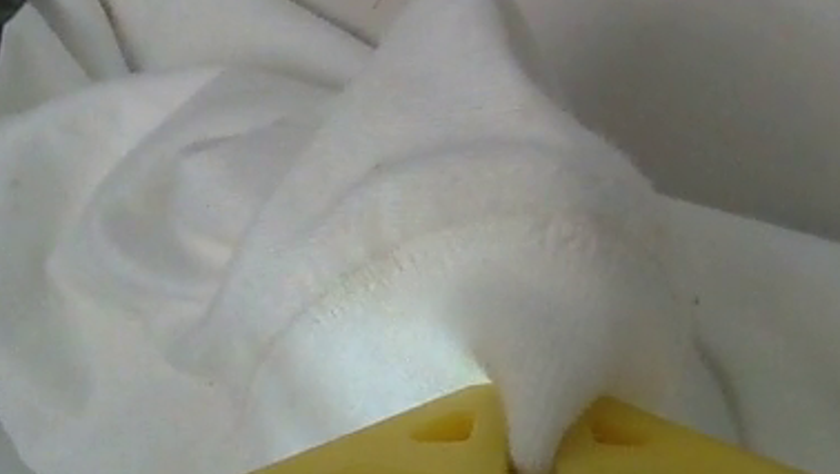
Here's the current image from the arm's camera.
The gripper tips — how far from the t-shirt at [374, 225] in centimeters?
2.9
